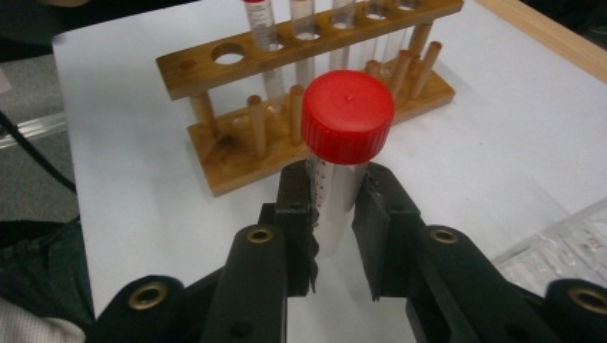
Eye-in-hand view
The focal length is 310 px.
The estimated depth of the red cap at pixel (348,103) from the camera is 5.6 cm.
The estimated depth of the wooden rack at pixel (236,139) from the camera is 25.6 cm.
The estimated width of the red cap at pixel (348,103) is 1.6 cm.
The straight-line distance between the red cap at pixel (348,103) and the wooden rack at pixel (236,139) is 21.0 cm.
